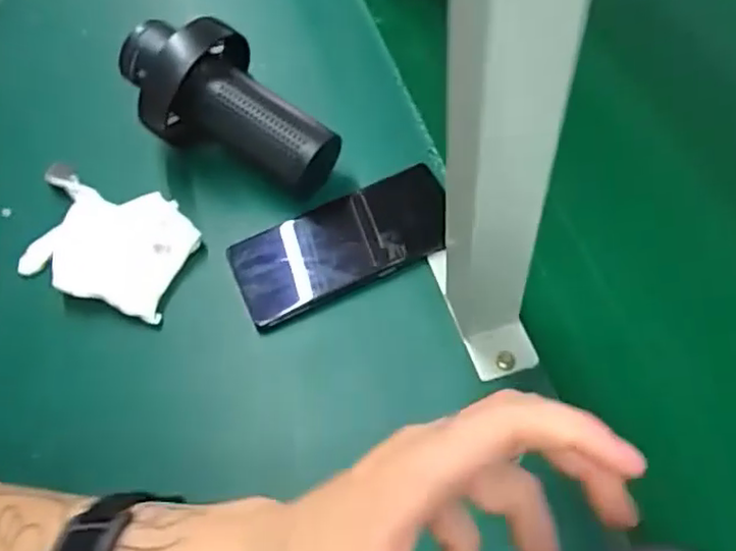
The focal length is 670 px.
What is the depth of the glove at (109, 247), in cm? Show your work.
Edges: (46, 182), (201, 237)
Physical size ≈ 12.1 cm
Size in pixels = √((201 − 46)² + (237 − 182)²) = 164 px
Depth = focal length × physical size ÷ size in pixels = 670 × 12.1 ÷ 164 = 49.4 cm
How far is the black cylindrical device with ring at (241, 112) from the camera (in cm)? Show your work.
Edges: (119, 53), (341, 146)
Physical size ≈ 18.2 cm
Size in pixels = √((341 − 119)² + (146 − 53)²) = 241 px
Depth = focal length × physical size ÷ size in pixels = 670 × 18.2 ÷ 241 = 50.6 cm
